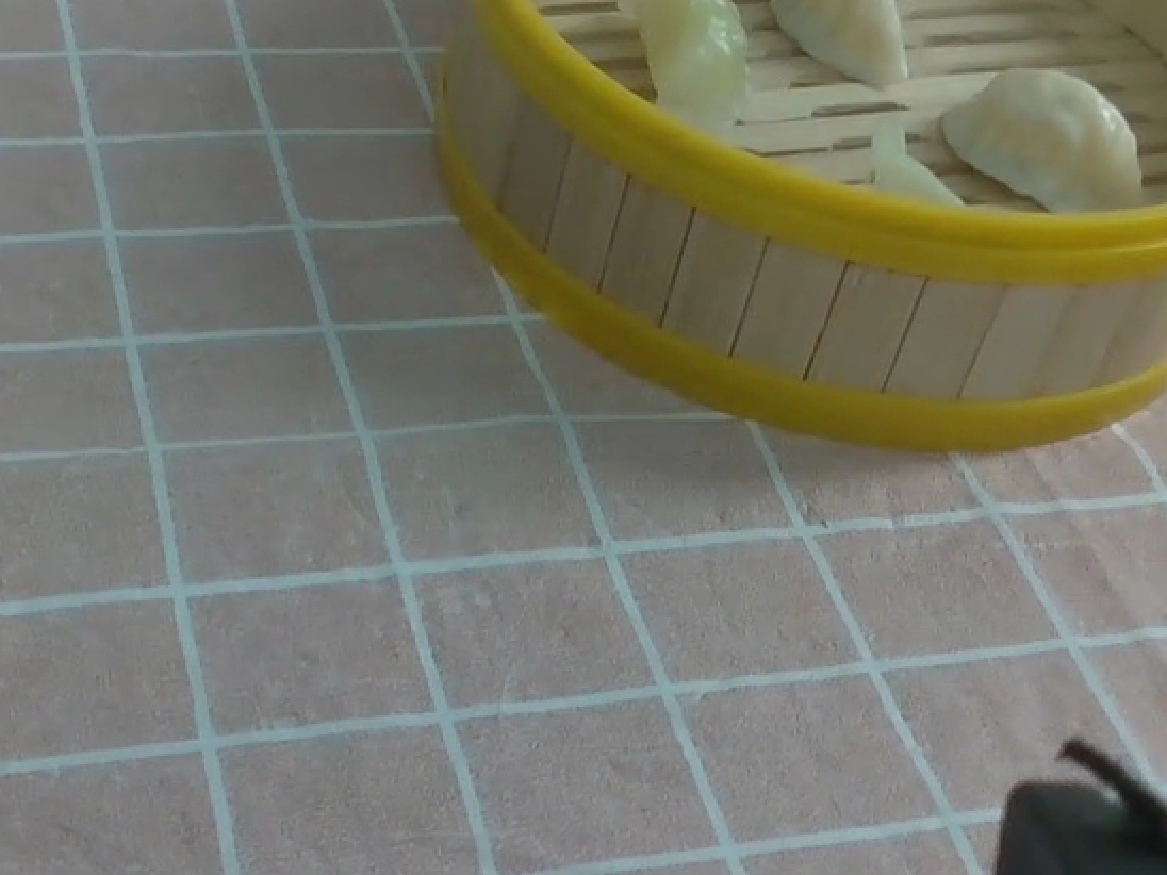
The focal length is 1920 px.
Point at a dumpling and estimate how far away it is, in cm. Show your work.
Pixel: (1038, 133)
Opposite edges: (973, 95), (1142, 186)
Span in pixels = √((1142 - 973)² + (186 - 95)²) = 192 px
Actual span ≈ 4.8 cm
Distance from the camera = focal length × actual span / span in pixels = 1920 × 4.8 / 192 = 48.0 cm
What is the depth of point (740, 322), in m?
0.45
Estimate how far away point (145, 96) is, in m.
0.53
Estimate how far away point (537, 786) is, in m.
0.38
